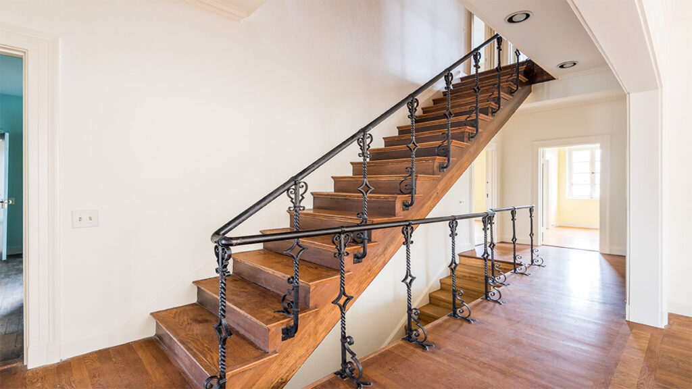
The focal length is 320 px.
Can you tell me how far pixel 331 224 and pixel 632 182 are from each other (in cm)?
256

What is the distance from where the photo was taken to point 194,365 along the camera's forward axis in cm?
177

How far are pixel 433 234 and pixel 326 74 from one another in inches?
119

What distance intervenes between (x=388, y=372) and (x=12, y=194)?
21.6 ft

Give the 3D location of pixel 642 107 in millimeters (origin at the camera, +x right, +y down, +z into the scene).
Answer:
(2462, -727, 2643)

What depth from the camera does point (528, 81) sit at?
4.22 meters

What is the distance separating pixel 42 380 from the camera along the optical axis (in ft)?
6.15

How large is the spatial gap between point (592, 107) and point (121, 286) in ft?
23.2

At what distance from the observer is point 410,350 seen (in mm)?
2104

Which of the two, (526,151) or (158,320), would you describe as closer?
(158,320)

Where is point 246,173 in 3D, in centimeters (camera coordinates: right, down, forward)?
(-91, -20, 292)

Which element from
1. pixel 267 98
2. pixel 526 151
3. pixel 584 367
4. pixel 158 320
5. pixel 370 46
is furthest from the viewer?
pixel 526 151

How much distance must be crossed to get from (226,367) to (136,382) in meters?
0.70

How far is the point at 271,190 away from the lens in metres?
3.04

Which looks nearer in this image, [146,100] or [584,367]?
[584,367]

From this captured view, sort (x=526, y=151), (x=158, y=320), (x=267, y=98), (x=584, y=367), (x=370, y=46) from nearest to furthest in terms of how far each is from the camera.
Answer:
(x=584, y=367), (x=158, y=320), (x=267, y=98), (x=370, y=46), (x=526, y=151)

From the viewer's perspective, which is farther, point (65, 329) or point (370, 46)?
point (370, 46)

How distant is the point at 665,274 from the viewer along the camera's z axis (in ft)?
8.68

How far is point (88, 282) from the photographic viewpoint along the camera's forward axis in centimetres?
220

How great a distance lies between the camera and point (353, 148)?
3.82 meters

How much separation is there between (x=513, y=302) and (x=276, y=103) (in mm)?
2986

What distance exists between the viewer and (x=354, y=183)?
312 cm

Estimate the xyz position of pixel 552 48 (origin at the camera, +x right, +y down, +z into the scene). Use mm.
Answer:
(2023, -1427, 3117)
